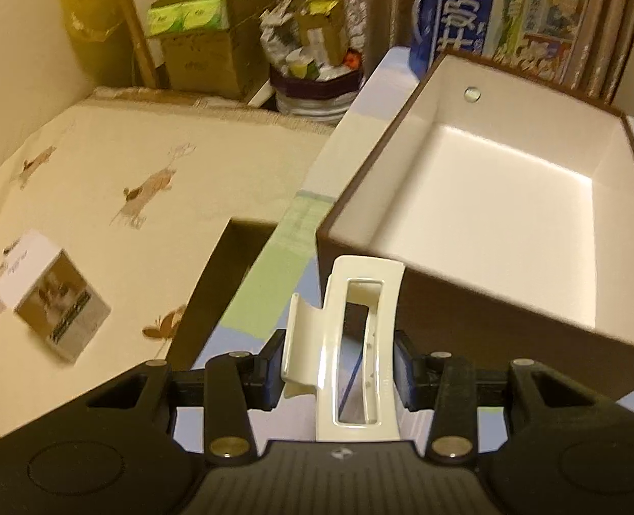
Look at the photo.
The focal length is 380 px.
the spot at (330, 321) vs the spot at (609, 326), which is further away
spot at (609, 326)
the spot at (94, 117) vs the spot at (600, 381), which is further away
spot at (94, 117)
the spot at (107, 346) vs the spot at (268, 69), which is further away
spot at (268, 69)
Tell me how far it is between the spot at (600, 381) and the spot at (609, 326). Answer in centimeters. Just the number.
9.8
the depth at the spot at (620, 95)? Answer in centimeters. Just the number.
104.6
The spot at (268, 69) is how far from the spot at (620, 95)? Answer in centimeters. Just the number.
136.1
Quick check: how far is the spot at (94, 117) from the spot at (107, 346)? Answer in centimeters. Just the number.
92.5
